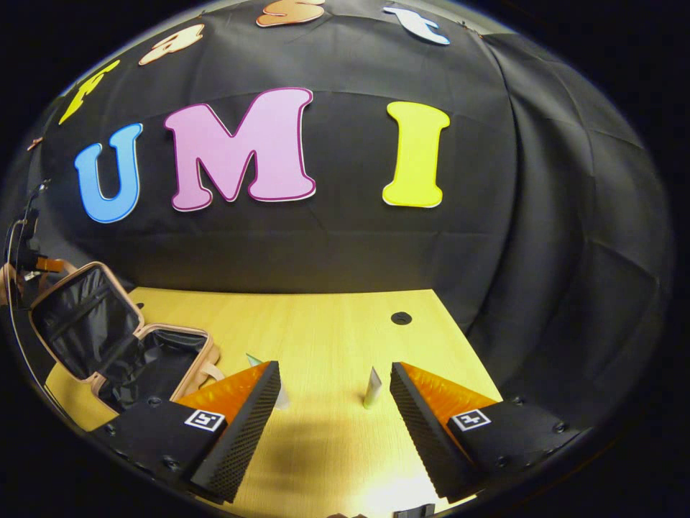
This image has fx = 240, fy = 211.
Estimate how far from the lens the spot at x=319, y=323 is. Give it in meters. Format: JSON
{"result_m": 0.562}
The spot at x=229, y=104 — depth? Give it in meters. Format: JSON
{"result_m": 0.355}
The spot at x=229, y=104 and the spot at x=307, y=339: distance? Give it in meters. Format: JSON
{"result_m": 0.650}
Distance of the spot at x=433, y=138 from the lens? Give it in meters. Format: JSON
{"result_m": 0.472}
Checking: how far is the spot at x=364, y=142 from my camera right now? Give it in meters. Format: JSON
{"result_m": 0.461}
